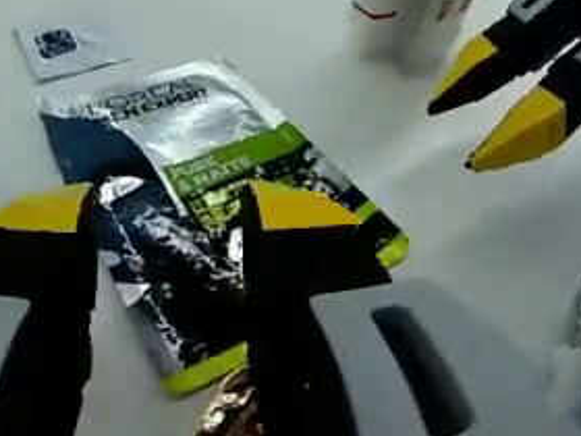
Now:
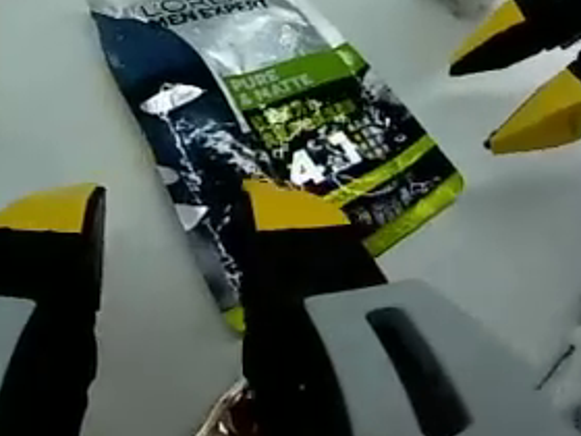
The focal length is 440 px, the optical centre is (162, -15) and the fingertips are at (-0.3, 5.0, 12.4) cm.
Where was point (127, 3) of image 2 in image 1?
[74, 102]
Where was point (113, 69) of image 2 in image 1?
[60, 166]
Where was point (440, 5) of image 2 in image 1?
[389, 67]
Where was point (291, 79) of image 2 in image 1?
[230, 163]
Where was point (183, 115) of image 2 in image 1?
[125, 204]
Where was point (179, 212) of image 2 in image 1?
[121, 290]
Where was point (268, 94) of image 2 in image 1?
[207, 179]
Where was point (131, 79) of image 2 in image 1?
[77, 174]
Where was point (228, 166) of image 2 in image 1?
[166, 248]
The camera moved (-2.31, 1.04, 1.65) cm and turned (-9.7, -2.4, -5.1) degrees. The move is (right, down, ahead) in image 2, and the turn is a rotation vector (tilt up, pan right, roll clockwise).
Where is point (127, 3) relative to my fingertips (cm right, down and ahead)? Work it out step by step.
Match in image 1: (74, 102)
Lens distortion: too large to triangulate
Depth: about 21.5 cm
Right of the camera = (x - centre x) * depth / focal length = (127 - 162) * 21.5 / 440 = -1.7 cm
Down from the camera = (y - centre y) * depth / focal length = (3 - (-15)) * 21.5 / 440 = 0.9 cm
From the fingertips = (right, down, depth) - fingertips = (-1.7, 0.9, 21.5) - (-0.3, 5.0, 12.4) = (-1.4, -4.1, 9.1) cm
Would closing now pinch that exact spot? no
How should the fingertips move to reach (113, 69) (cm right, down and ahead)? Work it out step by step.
Match in image 1: (60, 166)
Lens distortion: too large to triangulate
Depth: about 18.0 cm
Right of the camera = (x - centre x) * depth / focal length = (113 - 162) * 18.0 / 440 = -2.0 cm
Down from the camera = (y - centre y) * depth / focal length = (69 - (-15)) * 18.0 / 440 = 3.4 cm
From the fingertips = (right, down, depth) - fingertips = (-2.0, 3.4, 18.0) - (-0.3, 5.0, 12.4) = (-1.7, -1.6, 5.6) cm
Would closing now pinch that exact spot? no
